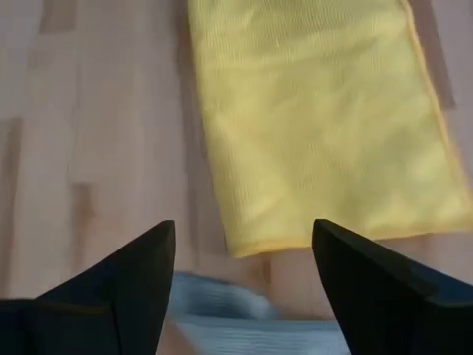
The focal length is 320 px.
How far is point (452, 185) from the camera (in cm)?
19.5
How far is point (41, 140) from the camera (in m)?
0.234
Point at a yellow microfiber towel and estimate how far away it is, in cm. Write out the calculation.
Location: (328, 143)
Opposite edges: (205, 129), (437, 103)
Size in pixels = sqrt((437 - 205)^2 + (129 - 103)^2) = 233 px
True size: about 15.3 cm
Depth = focal length * true size / size in pixels = 320 * 15.3 / 233 = 21.0 cm
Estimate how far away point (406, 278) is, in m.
0.065
